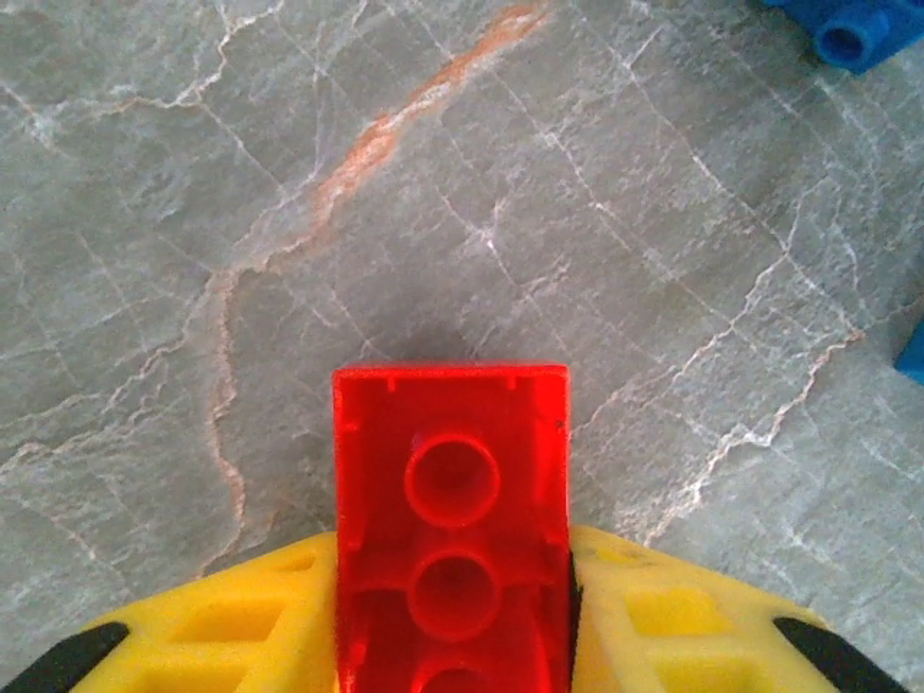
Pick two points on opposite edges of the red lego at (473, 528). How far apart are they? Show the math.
True span ≈ 3.1 cm
Opposite edges: (338, 530), (566, 528)
Span in the image = √((566 − 338)² + (530 − 528)²) = 228 px
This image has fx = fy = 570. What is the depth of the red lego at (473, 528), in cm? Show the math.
Distance from the camera = focal length × true span / span in the image = 570 × 3.1 / 228 = 7.8 cm
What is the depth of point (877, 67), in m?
0.102
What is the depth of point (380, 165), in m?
0.100
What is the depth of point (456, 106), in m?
0.100
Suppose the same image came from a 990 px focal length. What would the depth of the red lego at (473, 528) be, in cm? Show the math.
Distance from the camera = focal length × true span / span in the image = 990 × 3.1 / 228 = 13.5 cm
